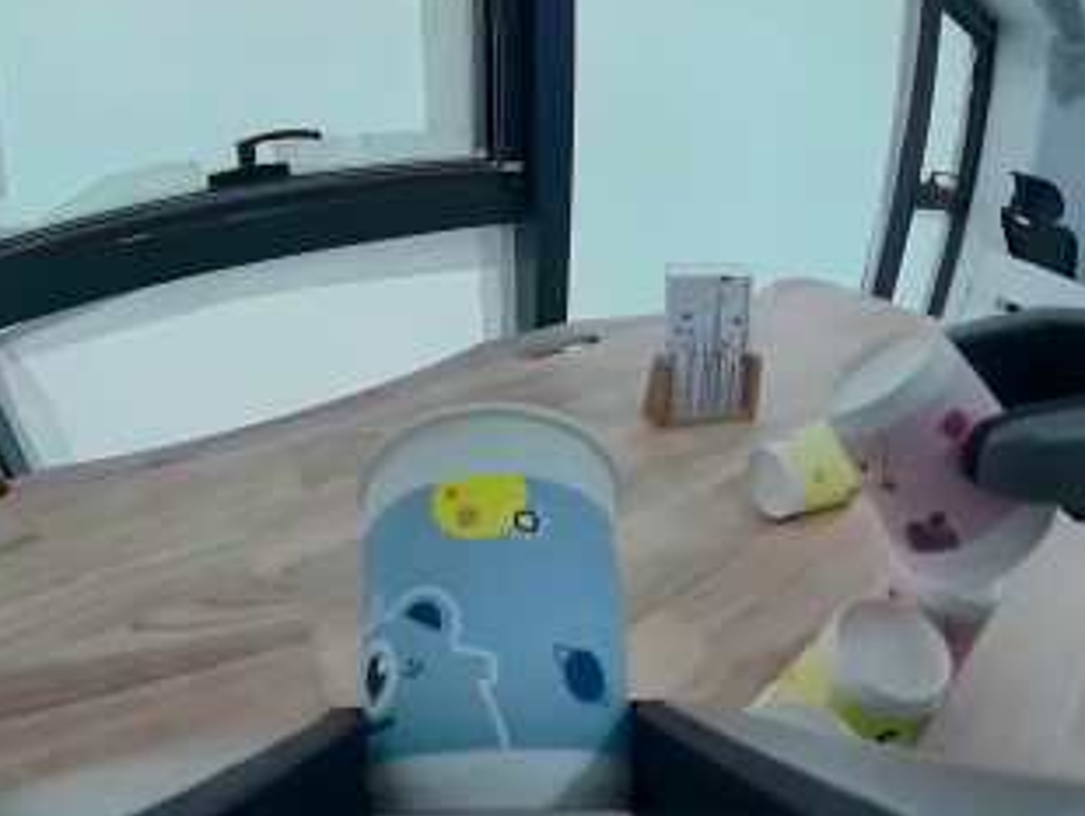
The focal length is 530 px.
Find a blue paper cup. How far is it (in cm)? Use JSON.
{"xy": [495, 691], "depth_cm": 8.5}
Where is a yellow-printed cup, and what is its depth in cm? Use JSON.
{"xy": [799, 474], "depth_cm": 32.8}
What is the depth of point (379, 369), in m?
0.918
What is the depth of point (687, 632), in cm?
28.4
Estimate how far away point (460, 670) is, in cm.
8.7
